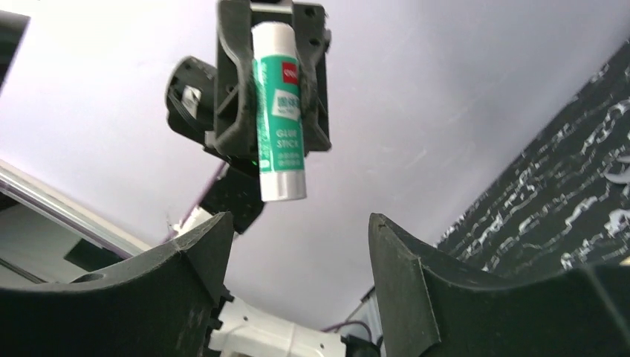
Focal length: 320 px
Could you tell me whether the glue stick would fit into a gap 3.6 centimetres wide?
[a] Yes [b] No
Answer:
a
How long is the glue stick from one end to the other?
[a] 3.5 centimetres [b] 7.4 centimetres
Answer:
b
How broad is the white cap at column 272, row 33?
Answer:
1.8 centimetres.
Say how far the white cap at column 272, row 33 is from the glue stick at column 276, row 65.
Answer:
1.4 centimetres.
